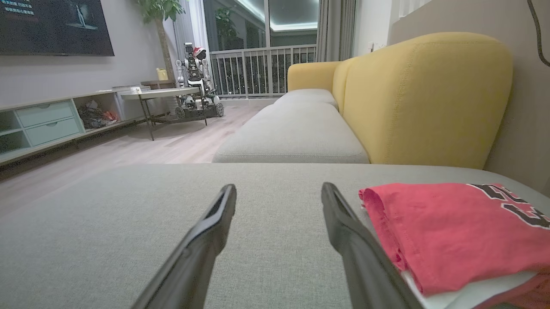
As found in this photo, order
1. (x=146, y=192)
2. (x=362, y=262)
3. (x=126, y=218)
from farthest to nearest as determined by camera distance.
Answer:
(x=146, y=192) > (x=126, y=218) > (x=362, y=262)

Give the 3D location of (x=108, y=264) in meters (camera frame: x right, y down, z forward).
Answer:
(-0.217, 0.122, 0.269)

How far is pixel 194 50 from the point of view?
9.505ft

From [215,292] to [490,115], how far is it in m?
0.755

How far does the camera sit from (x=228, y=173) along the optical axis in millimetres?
487

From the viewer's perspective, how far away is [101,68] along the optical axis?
242.0 cm

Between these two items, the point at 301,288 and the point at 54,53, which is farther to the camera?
the point at 54,53

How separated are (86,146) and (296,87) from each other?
250.4 centimetres

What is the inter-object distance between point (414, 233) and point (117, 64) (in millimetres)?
3509

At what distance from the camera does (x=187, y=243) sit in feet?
0.236

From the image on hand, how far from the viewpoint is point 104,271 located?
261 mm

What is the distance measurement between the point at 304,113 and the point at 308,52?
9.814 feet

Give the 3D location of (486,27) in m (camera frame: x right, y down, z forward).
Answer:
(0.643, -0.439, 0.599)

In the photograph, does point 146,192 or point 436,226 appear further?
point 146,192

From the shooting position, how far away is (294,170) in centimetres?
47.8

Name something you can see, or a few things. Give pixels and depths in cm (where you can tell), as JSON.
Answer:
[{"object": "low table", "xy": [160, 92]}, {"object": "garment", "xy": [451, 231], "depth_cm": 22.1}]

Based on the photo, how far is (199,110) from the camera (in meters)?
2.960

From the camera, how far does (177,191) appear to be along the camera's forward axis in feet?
1.366
